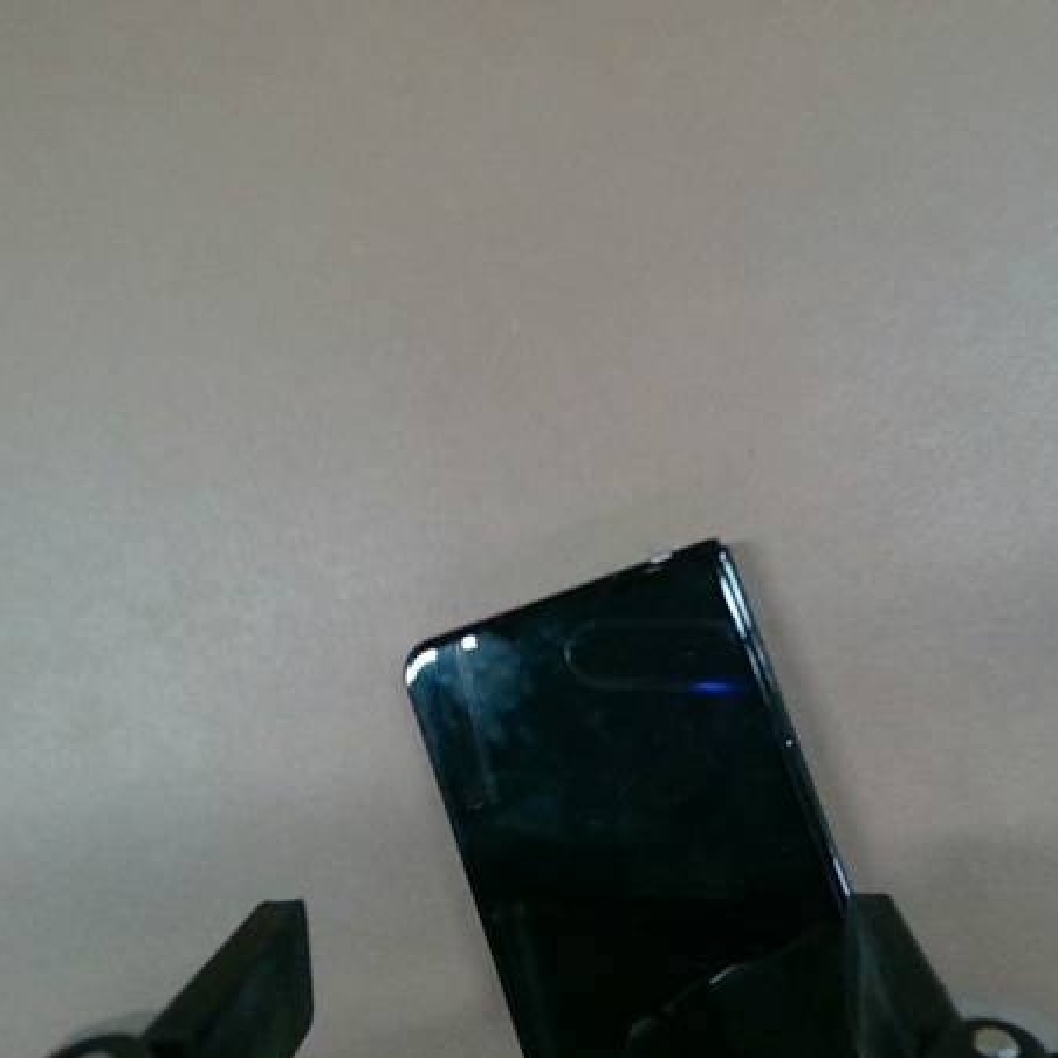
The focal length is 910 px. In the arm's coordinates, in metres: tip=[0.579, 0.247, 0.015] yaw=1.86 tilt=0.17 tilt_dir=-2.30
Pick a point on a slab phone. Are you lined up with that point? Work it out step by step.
Slab phone: pixel (621, 808)
Where the gripper would land: (592, 893)
Error right in the picture ≈ 0.006 m
Error up in the picture ≈ 0.016 m
Picture right, in the arm's axes = (cos(yaw), sin(yaw)) = (cos(1.86), sin(1.86)) = (-0.285, 0.958)
Picture up, in the arm's axes = (-sin(yaw), cos(yaw)) = (-0.958, -0.285)
Move = error right * picture right + error up * picture up = 0.006 * (-0.285, 0.958) + 0.016 * (-0.958, -0.285) = (-0.017, 0.001) m
Goal = tip + move = (0.579, 0.247) + (-0.017, 0.001) = (0.562, 0.248) m
Distance to move = sqrt((-0.017)^2 + 0.001^2) = 0.017 m
Lined up (within 0.02 m)? 0.017 < 0.02, so yes
